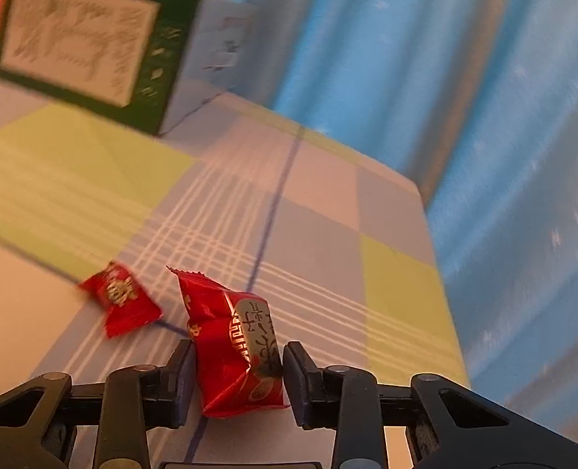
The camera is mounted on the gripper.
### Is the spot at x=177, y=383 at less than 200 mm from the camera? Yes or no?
yes

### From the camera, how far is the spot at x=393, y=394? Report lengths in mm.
90 mm

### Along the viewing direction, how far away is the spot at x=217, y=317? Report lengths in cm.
14.0 cm

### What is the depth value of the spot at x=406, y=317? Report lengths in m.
0.265 m

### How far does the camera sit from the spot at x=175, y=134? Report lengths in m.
0.347 m

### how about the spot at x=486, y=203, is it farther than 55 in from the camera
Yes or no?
no

